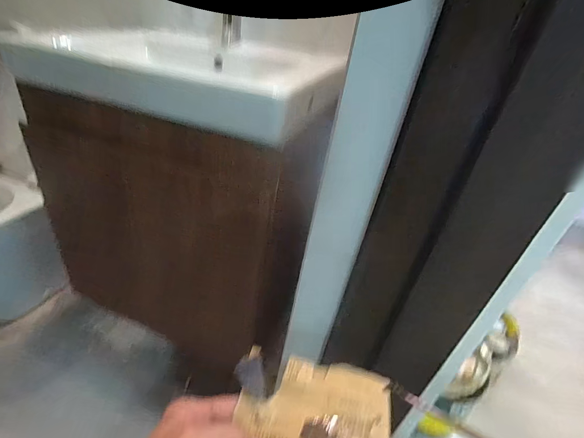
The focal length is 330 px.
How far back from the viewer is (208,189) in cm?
53.2

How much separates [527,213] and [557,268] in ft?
5.329

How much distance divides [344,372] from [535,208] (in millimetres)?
184

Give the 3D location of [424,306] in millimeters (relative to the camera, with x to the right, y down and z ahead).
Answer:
(116, 78, 306)

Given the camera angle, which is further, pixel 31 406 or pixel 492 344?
pixel 492 344

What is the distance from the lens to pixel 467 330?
306mm

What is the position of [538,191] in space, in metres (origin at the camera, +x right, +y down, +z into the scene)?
(0.160, -0.018, 0.234)

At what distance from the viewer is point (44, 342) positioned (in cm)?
83.8

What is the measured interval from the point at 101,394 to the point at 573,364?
4.950 ft

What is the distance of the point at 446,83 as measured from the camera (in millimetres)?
236

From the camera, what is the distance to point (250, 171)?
0.494 meters

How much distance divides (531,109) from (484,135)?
0.086 feet

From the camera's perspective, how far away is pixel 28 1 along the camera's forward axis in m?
1.051

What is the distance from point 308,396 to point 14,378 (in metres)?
0.922

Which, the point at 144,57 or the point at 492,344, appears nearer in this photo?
the point at 144,57

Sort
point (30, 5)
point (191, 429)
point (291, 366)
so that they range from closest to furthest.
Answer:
point (191, 429) < point (291, 366) < point (30, 5)

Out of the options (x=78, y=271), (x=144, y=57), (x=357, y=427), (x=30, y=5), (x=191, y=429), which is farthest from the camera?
(x=30, y=5)

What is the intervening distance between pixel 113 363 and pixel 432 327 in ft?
3.145

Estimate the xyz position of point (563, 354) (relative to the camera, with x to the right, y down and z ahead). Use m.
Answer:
(0.922, 0.467, 1.235)

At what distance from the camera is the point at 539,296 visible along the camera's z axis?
1.337 meters

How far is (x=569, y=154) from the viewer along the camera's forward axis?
21.8 centimetres

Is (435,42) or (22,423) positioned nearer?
(435,42)

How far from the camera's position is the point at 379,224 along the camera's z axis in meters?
0.308
